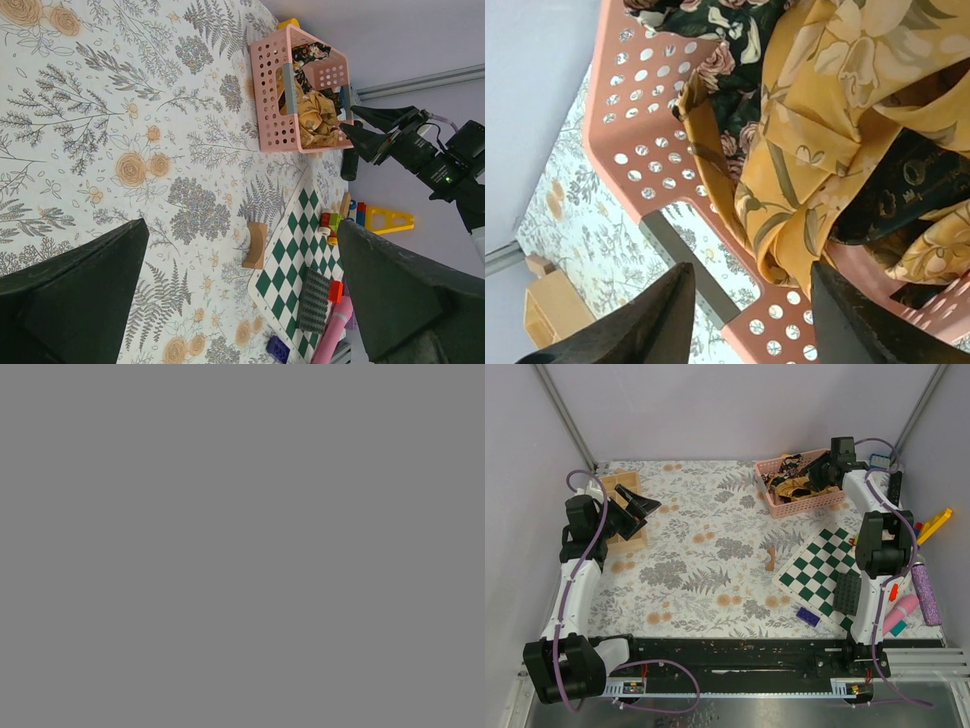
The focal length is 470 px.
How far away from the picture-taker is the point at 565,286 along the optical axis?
67.6 cm

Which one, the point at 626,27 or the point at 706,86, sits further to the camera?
the point at 706,86

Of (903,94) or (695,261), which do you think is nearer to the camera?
(903,94)

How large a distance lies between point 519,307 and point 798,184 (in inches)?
31.72

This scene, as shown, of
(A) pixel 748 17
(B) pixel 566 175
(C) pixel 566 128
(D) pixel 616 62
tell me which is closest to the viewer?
(A) pixel 748 17

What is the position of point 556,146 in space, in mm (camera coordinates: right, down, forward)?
(-191, -39, 543)

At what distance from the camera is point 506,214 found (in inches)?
27.63

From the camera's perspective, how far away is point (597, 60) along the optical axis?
0.253m

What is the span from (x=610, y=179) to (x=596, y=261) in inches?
12.53

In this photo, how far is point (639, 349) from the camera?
82 millimetres

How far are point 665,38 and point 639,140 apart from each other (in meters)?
0.071

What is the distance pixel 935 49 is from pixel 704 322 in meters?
0.365

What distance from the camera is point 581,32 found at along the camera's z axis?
1.293 ft

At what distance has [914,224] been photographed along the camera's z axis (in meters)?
0.191

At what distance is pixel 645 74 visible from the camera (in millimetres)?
283

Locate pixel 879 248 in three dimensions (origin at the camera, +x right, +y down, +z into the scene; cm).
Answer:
(6.6, 2.9, 19.9)

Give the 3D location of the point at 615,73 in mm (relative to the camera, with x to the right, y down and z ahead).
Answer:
(-61, -59, 266)

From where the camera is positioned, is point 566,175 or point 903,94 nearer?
point 903,94

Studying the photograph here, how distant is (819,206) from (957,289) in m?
0.063

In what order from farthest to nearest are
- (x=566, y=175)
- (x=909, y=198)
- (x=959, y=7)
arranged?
(x=566, y=175) → (x=909, y=198) → (x=959, y=7)

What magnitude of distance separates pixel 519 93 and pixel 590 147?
16.9 centimetres

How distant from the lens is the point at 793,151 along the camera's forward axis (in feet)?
0.612

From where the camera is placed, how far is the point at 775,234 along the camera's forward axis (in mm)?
208
